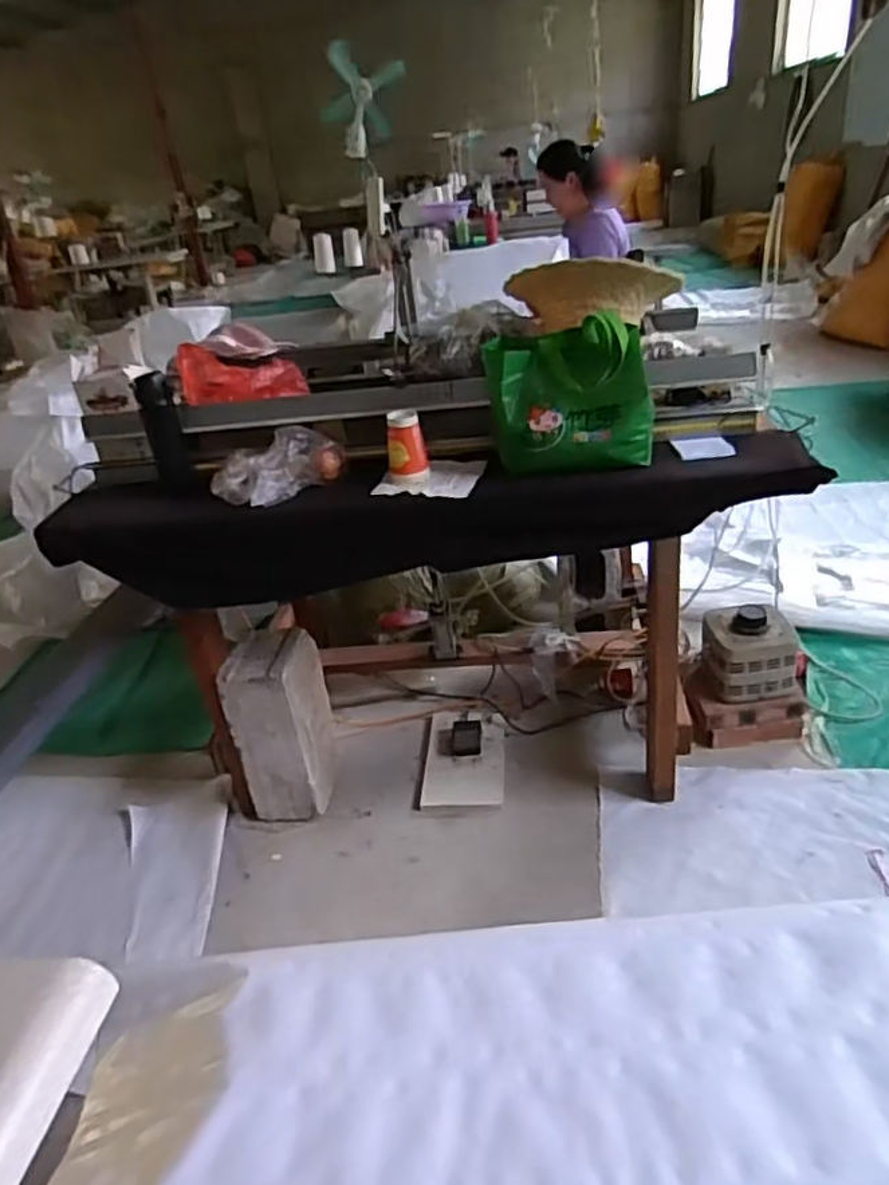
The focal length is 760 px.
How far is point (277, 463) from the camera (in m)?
1.263
